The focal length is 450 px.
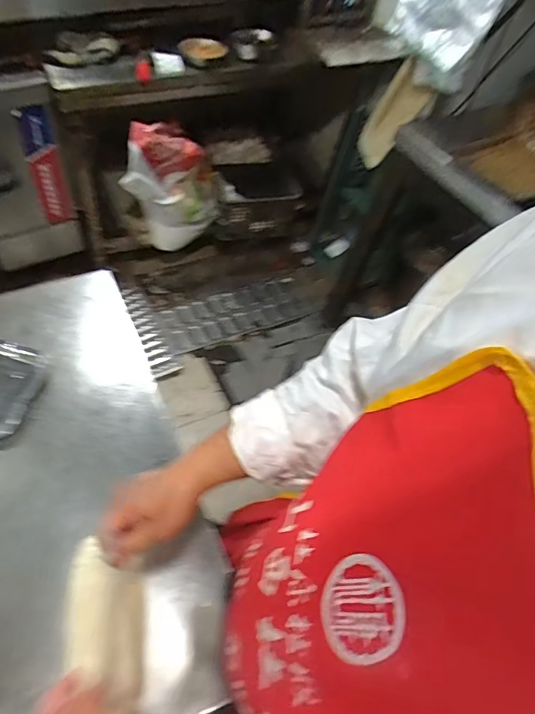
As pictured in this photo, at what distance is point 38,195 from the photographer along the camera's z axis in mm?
1660

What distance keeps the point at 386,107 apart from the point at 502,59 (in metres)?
0.30

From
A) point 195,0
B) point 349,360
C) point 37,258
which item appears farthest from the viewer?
point 37,258

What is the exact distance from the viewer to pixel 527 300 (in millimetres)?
249

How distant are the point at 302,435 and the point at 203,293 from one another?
1.68 metres

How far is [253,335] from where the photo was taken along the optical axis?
1.93 meters

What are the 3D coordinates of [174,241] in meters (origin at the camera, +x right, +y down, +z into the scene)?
(-0.405, -0.473, 1.923)

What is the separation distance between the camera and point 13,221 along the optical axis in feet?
5.49

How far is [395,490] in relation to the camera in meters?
0.28

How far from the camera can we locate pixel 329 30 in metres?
1.71

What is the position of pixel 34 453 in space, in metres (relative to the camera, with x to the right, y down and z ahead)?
(-0.370, 0.154, 0.651)

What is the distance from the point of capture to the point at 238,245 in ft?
6.80

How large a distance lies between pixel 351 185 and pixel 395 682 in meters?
1.94

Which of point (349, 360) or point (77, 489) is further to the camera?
point (77, 489)

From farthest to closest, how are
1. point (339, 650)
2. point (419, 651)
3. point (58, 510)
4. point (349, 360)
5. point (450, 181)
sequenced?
point (450, 181) → point (58, 510) → point (349, 360) → point (339, 650) → point (419, 651)

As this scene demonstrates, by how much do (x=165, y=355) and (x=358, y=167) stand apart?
3.405 feet

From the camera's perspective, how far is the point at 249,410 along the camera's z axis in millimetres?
469

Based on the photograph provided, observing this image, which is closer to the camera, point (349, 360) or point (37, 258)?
point (349, 360)

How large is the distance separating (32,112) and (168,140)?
1.453 feet

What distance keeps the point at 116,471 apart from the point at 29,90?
133.8cm

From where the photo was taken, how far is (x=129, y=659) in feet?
1.51

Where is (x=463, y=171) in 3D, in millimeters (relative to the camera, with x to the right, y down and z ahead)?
(506, -475, 1330)
